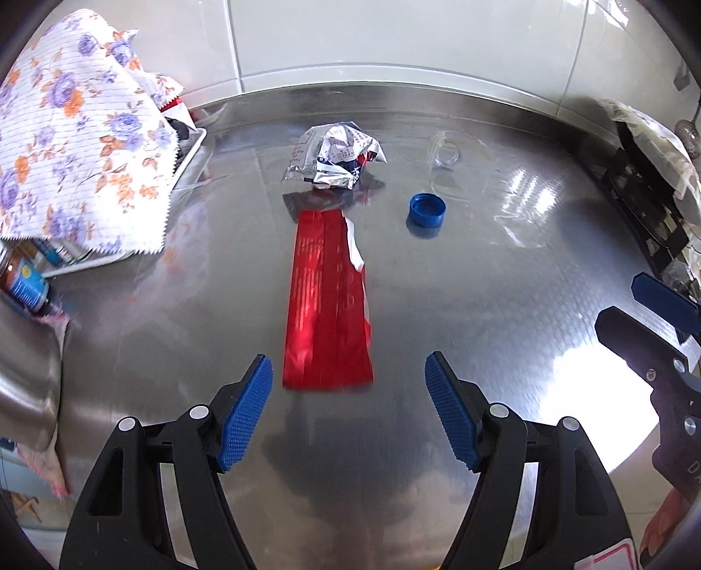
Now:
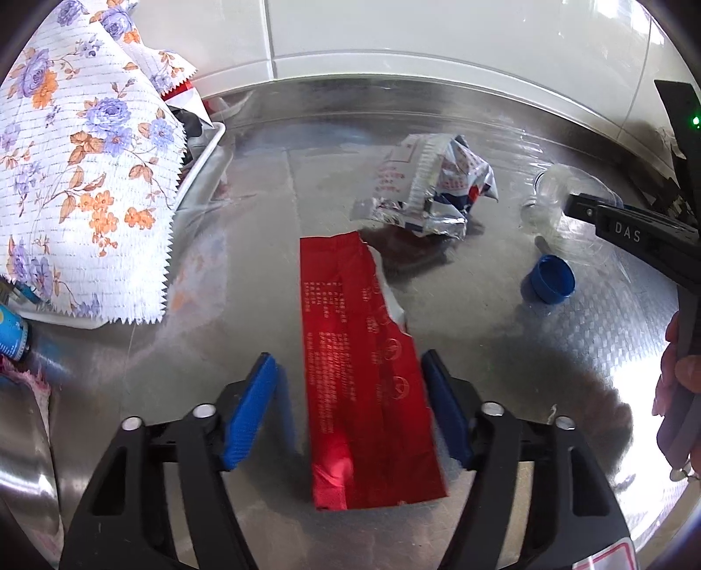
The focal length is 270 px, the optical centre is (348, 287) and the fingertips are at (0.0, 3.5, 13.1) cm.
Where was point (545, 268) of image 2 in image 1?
[423, 203]
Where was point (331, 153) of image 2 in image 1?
[281, 145]
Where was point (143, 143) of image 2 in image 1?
[150, 143]
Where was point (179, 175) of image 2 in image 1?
[174, 165]
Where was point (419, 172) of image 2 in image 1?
[310, 147]
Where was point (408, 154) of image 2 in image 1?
[307, 138]
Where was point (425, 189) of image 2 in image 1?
[314, 157]
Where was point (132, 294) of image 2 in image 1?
[143, 236]
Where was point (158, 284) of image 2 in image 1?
[160, 230]
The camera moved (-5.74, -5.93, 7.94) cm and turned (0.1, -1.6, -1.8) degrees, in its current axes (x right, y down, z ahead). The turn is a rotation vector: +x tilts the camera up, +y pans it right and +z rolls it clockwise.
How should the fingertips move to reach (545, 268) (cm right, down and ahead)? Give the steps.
Same point in image 1: (423, 203)
Lens distortion: too large to triangulate
Depth ~ 14.5 cm
Right of the camera ~ 13.1 cm
Down from the camera ~ -1.3 cm
Offset = (right, down, depth) - fingertips = (13.1, -1.3, 14.5) - (0.0, 3.5, 13.1) = (13.1, -4.8, 1.4) cm
Would the fingertips close on that exact spot? no
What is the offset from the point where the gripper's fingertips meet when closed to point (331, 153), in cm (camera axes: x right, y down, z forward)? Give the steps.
Same point in image 1: (281, 145)
Lens distortion: too large to triangulate
Depth ~ 22.5 cm
Right of the camera ~ -1.6 cm
Down from the camera ~ -12.3 cm
Offset = (right, down, depth) - fingertips = (-1.6, -12.3, 22.5) - (0.0, 3.5, 13.1) = (-1.6, -15.8, 9.4) cm
Would the fingertips close on that exact spot? no
